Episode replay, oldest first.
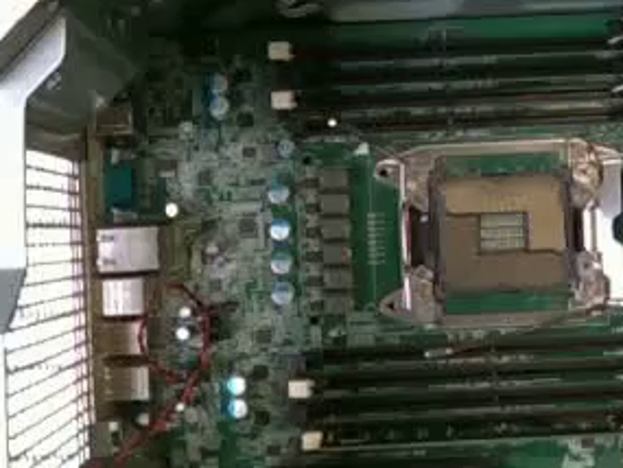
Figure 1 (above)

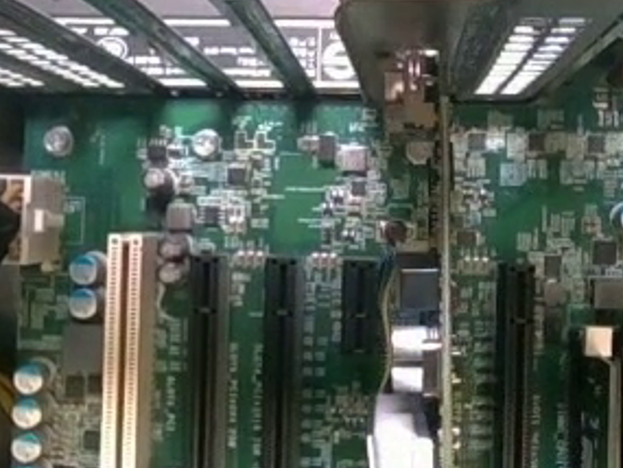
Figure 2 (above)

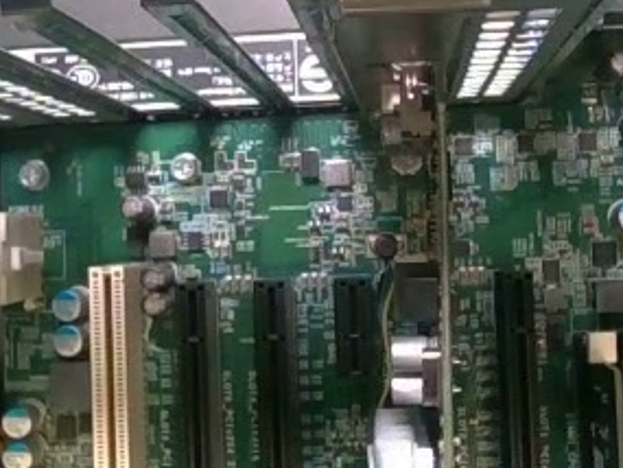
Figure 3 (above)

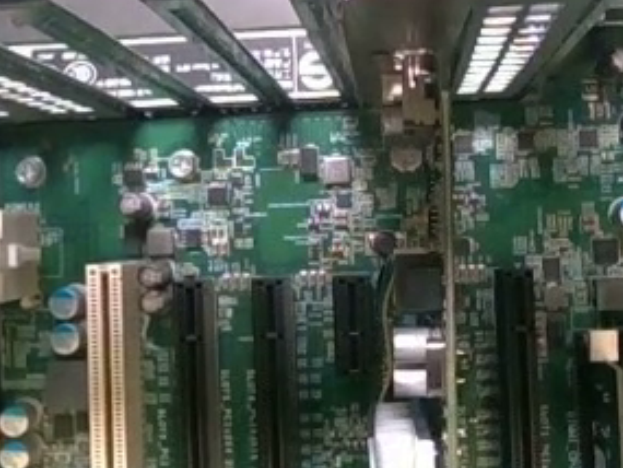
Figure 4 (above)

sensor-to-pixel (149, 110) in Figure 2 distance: 238 millimetres
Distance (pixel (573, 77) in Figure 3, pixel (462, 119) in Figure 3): 31 millimetres
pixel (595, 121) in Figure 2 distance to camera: 226 millimetres
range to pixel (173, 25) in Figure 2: 158 millimetres
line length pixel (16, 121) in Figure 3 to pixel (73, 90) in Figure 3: 41 millimetres
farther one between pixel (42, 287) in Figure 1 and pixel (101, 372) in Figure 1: Pixel (101, 372) in Figure 1
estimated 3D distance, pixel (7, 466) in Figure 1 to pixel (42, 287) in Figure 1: 72 millimetres
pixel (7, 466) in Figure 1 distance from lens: 213 millimetres
